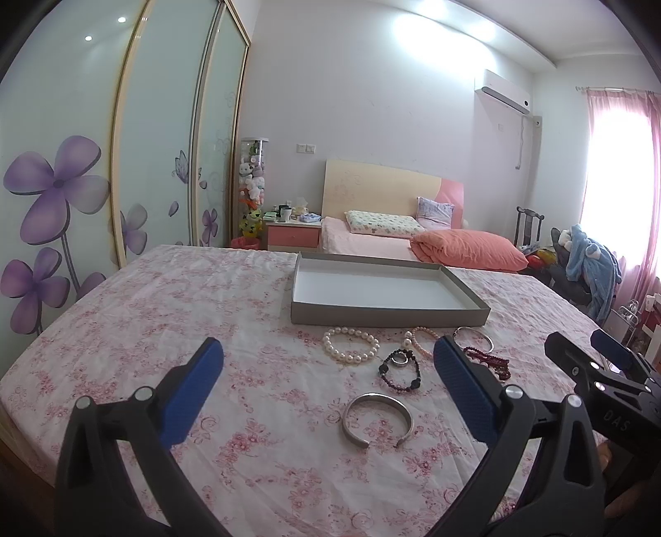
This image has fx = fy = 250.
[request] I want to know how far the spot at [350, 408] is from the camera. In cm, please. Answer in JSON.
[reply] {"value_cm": 21.8}
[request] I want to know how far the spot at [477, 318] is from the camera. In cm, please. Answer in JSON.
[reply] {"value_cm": 36.5}
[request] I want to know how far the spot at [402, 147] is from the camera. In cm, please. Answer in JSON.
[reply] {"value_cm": 223.5}
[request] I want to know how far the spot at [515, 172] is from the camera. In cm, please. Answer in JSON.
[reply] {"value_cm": 238.3}
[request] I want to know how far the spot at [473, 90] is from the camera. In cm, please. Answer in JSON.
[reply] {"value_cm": 198.1}
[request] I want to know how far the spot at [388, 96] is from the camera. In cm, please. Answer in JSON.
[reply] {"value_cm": 202.3}
